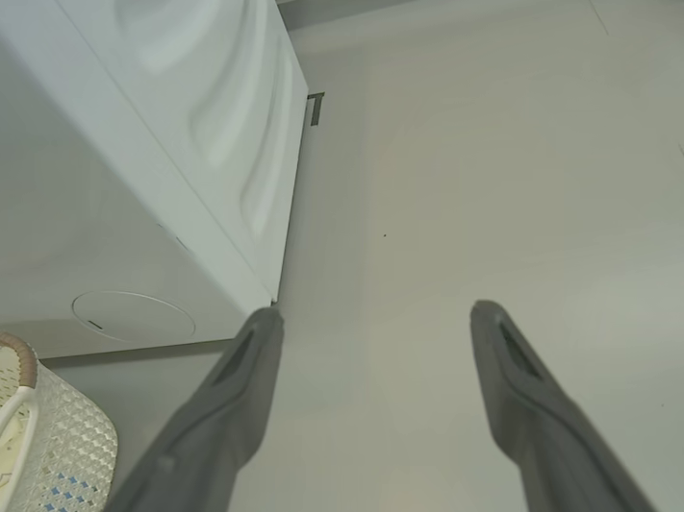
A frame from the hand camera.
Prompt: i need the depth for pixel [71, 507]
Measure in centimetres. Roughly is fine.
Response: 40 cm

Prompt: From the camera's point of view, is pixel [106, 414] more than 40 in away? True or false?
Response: false

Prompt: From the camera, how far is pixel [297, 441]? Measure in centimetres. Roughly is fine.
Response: 44 cm

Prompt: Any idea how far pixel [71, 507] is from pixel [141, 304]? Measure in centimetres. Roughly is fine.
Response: 17 cm

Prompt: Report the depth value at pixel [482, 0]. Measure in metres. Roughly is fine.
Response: 0.76 m

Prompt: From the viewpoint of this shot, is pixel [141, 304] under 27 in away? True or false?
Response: true

